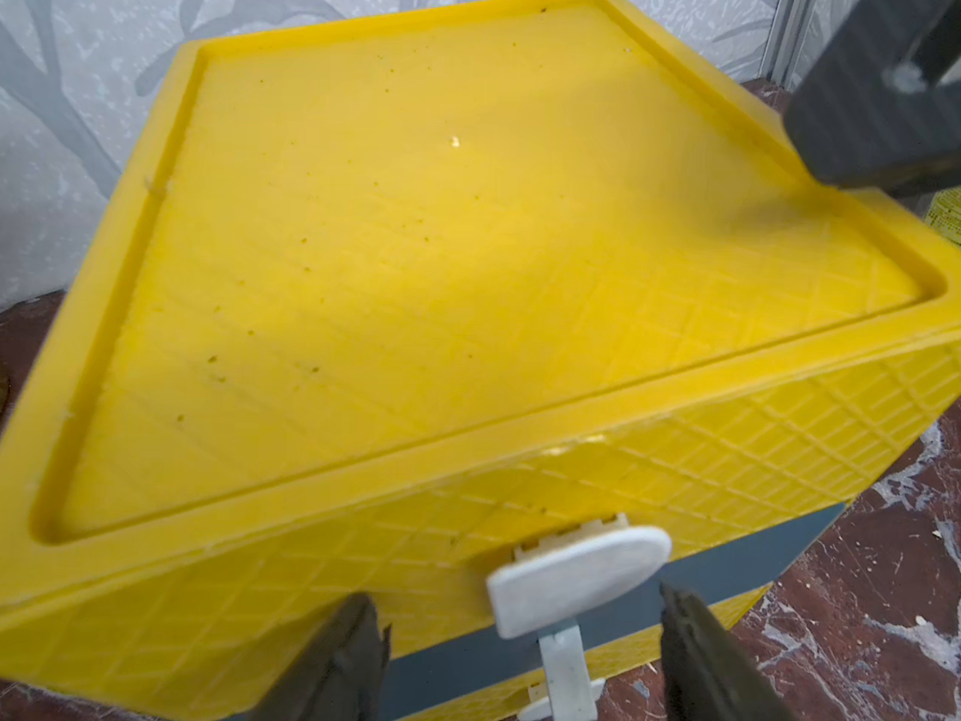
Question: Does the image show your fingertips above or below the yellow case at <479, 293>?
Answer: In the image, the fingertips are below the yellow case at <479, 293>.

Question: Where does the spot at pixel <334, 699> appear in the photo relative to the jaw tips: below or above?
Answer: The spot at pixel <334, 699> appears below the jaw tips in the photo.

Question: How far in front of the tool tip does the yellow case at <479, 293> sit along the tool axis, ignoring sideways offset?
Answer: Roughly 3.8 cm ahead of the tips.

